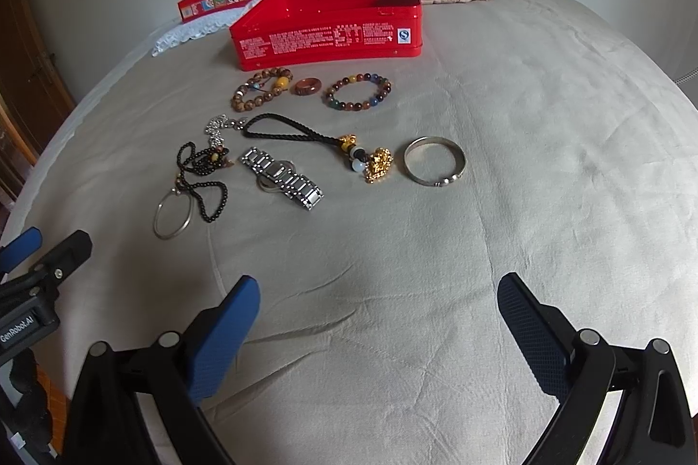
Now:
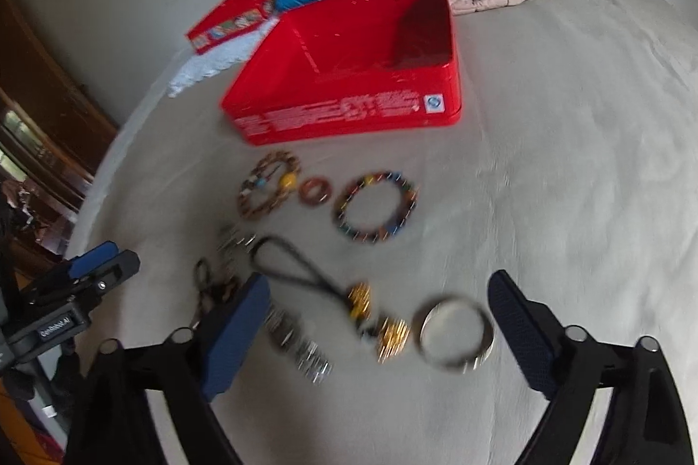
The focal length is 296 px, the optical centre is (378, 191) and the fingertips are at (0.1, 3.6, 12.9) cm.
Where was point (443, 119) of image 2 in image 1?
[408, 51]
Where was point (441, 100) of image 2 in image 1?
[409, 33]
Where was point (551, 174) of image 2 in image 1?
[491, 82]
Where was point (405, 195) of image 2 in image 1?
[382, 84]
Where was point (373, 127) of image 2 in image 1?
[353, 54]
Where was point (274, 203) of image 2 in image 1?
[267, 97]
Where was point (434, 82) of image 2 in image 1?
[406, 19]
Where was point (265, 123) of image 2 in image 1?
[264, 46]
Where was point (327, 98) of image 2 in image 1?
[323, 25]
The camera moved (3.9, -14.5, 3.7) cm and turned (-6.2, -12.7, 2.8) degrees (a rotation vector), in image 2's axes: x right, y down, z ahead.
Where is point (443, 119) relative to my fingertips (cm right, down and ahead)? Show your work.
In image 1: (408, 51)
Lens distortion: too large to triangulate
Estimated depth: about 26.1 cm
Right of the camera: about 5.9 cm
Down from the camera: about -6.6 cm
Offset = (right, down, depth) - fingertips = (5.9, -6.6, 26.1) - (0.1, 3.6, 12.9) = (5.8, -10.2, 13.2) cm
If I closed now, would that point be between the fingertips? no
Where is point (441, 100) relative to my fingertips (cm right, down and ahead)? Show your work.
In image 1: (409, 33)
Lens distortion: too large to triangulate
Estimated depth: about 24.1 cm
Right of the camera: about 5.4 cm
Down from the camera: about -7.9 cm
Offset = (right, down, depth) - fingertips = (5.4, -7.9, 24.1) - (0.1, 3.6, 12.9) = (5.3, -11.5, 11.2) cm
If I closed now, would that point be between the fingertips? no
